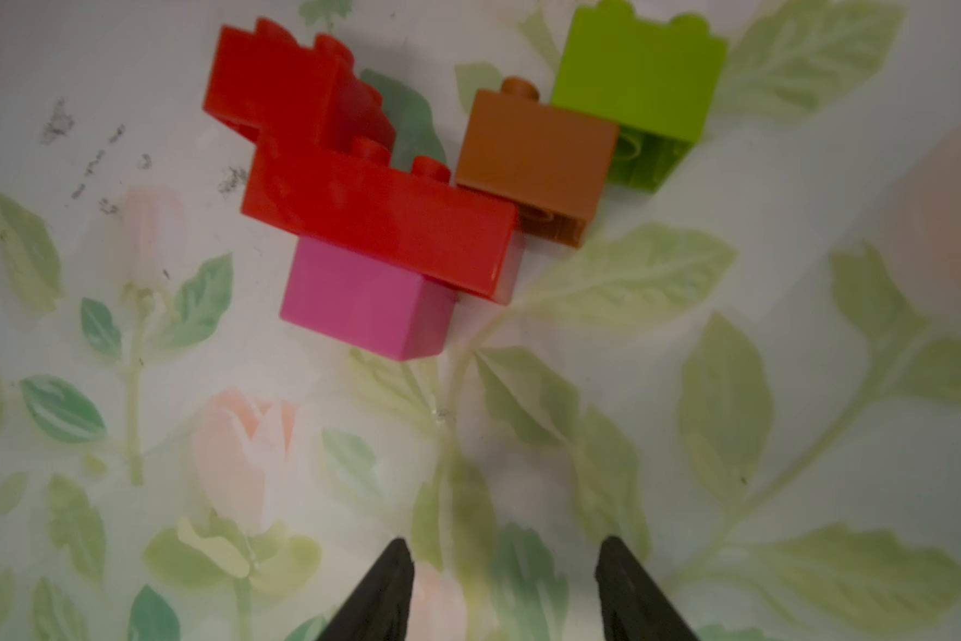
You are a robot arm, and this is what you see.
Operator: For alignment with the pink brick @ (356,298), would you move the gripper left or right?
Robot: left
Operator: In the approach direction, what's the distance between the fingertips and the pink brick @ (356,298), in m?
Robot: 0.019
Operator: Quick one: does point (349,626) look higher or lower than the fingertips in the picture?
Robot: lower
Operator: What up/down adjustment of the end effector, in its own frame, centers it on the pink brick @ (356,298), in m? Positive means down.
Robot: -0.058
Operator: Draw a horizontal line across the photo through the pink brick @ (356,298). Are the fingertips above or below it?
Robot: below
